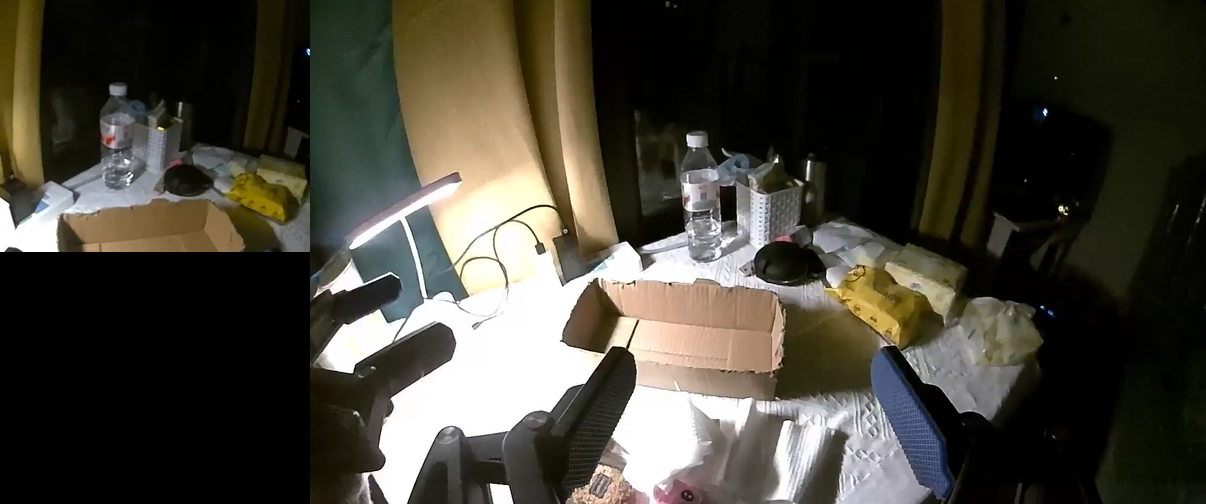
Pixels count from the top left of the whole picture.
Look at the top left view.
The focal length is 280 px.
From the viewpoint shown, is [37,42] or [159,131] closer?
[37,42]

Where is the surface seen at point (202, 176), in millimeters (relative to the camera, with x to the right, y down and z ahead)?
(105, 109, 601)

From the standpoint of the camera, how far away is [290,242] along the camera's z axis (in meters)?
0.46

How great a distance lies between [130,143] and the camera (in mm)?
560

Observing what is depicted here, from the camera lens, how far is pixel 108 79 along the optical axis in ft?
2.32

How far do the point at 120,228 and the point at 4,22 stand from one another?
0.37 m

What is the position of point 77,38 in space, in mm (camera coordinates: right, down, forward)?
(-172, -203, 597)

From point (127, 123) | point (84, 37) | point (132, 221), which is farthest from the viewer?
point (84, 37)

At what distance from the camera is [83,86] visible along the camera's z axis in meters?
0.66

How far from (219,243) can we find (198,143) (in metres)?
0.41

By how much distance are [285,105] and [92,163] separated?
2.670 feet

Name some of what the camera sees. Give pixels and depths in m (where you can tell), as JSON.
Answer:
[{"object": "water bottle", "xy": [117, 138]}, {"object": "empty cardboard box", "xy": [146, 243], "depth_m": 0.437}]

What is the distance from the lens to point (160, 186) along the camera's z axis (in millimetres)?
596

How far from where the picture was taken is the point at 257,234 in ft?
1.58

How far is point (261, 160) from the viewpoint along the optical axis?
24.78 inches

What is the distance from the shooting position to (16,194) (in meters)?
0.40

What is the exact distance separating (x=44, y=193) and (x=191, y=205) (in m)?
0.28

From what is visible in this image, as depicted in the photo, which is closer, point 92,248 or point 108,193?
point 92,248
